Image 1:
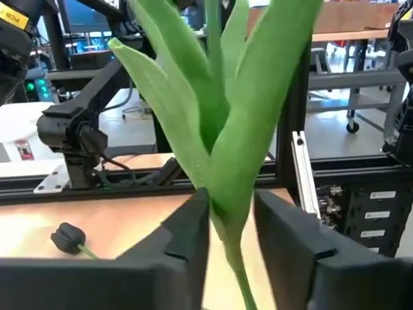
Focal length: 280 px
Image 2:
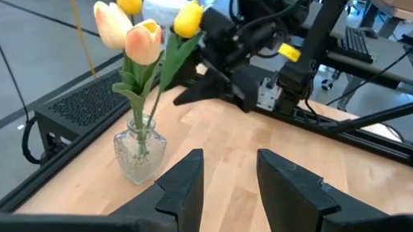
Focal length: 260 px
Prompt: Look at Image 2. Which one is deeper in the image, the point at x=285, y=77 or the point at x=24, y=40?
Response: point at x=24, y=40

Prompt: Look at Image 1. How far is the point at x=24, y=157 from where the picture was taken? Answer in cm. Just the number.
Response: 212.8

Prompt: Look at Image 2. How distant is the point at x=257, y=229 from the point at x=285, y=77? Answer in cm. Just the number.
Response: 38.9

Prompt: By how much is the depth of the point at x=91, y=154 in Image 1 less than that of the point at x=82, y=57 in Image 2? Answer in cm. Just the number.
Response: 223.0

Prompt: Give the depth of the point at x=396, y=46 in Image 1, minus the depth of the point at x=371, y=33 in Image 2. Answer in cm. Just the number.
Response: -95.4

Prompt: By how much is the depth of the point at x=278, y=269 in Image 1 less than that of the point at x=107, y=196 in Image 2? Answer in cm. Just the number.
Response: 36.7

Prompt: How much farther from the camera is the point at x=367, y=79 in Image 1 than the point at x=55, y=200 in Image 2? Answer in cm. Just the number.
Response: 143.5

